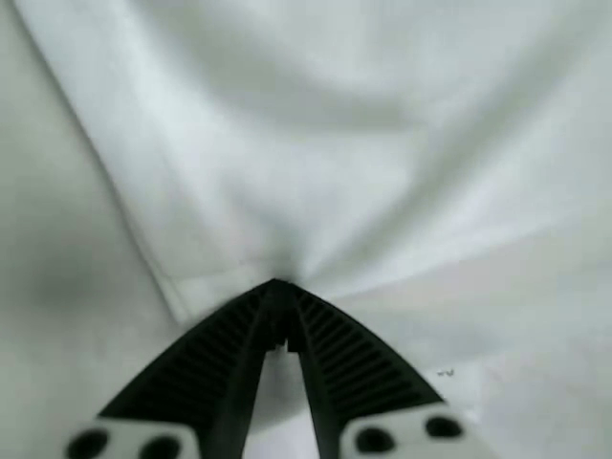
Seen from the camera, point (x=91, y=61) lies at a depth of 10cm.
The vector from point (x=378, y=298) to point (x=121, y=89) has a length of 10cm.
Relative to the camera, point (x=130, y=137) sits at a depth of 11cm.
Subtracting the depth of point (x=128, y=429) from that of point (x=87, y=308) gives 5cm.
The depth of point (x=378, y=298) exceeds that of point (x=121, y=89) by 4cm.
From the lens, point (x=340, y=295) is about 14cm away.
